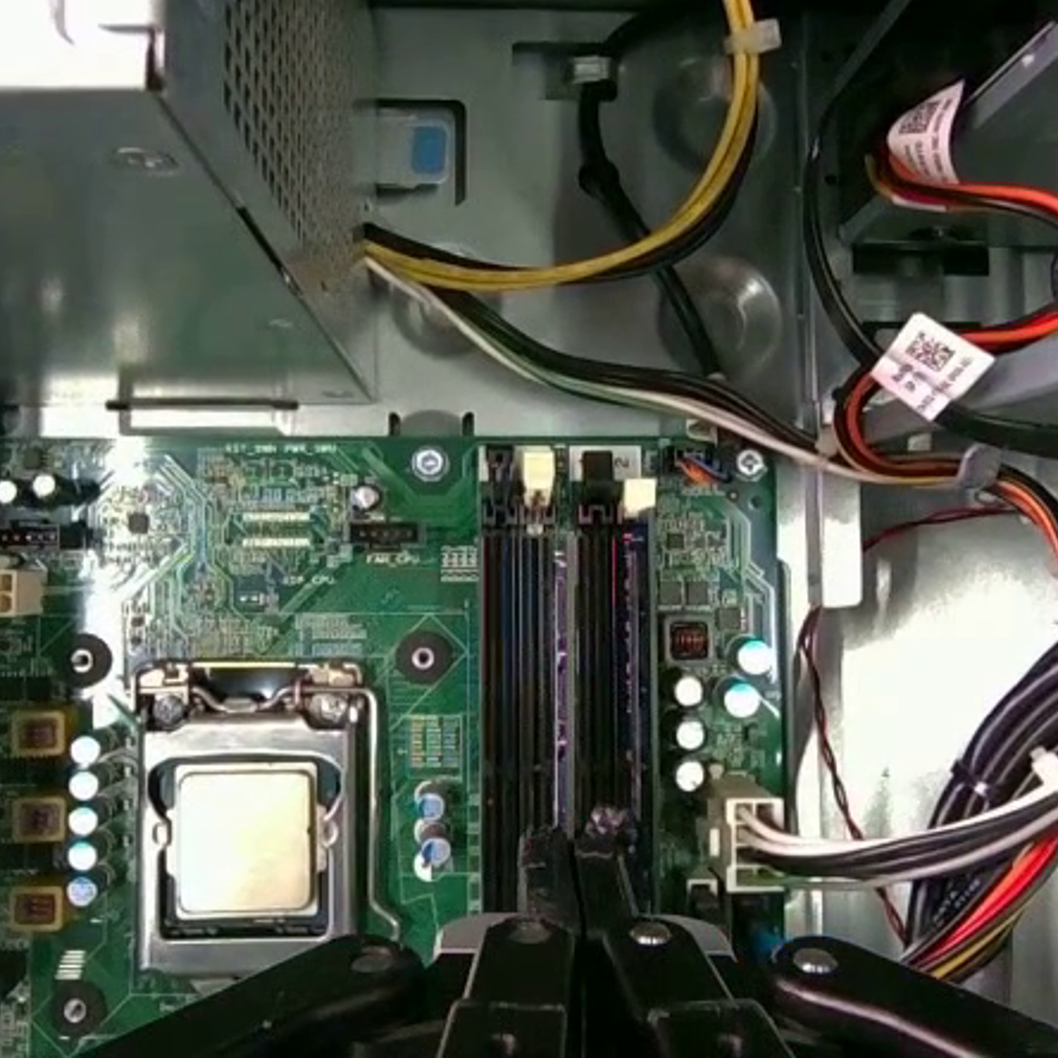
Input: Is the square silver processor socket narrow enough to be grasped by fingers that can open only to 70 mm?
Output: yes
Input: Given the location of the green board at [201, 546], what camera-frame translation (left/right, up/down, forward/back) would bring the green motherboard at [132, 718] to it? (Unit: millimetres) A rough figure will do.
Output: 14 mm right, 37 mm up, 5 mm forward
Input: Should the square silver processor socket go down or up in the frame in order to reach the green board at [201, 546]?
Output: up
